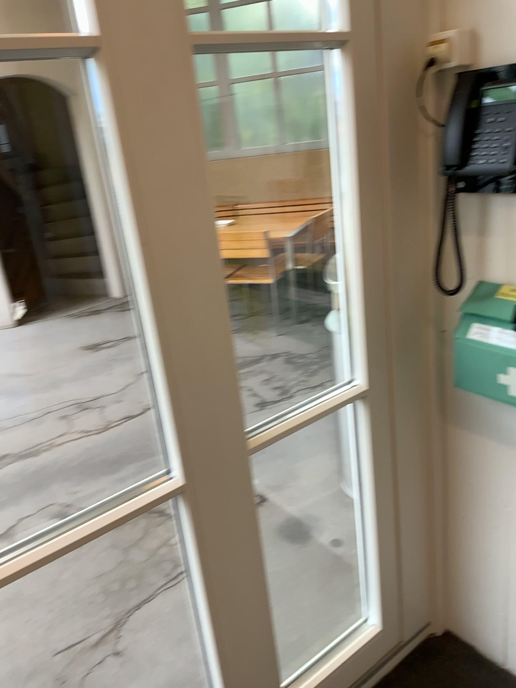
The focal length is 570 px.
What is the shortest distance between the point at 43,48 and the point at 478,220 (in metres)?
0.95

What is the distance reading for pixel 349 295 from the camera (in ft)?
4.39

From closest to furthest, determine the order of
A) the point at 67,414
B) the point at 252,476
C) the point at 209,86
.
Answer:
the point at 209,86, the point at 252,476, the point at 67,414

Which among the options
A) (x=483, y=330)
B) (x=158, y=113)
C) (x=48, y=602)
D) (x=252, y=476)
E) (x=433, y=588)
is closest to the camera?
(x=158, y=113)

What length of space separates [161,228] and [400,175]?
616mm

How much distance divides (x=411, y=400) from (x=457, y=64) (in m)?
0.81

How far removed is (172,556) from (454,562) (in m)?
1.12

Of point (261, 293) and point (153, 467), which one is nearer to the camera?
point (261, 293)

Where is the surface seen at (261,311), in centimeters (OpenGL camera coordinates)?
(1, 9, -213)

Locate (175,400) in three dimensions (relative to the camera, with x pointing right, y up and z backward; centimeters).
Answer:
(-15, -12, -106)

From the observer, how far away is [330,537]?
221cm

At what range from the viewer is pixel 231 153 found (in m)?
2.00

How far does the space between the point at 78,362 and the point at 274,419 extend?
3.29 meters

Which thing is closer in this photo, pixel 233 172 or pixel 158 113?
pixel 158 113

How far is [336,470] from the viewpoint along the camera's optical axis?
2.03 metres

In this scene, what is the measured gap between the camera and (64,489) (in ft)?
9.26

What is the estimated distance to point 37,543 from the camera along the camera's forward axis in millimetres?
1005

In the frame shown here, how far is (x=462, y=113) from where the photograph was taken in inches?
47.6

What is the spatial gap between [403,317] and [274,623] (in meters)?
1.15

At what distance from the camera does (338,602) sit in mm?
1968

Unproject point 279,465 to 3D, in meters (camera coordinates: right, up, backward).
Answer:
(0.09, -0.53, -2.37)

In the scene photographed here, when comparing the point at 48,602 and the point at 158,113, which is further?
the point at 48,602

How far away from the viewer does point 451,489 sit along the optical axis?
162cm
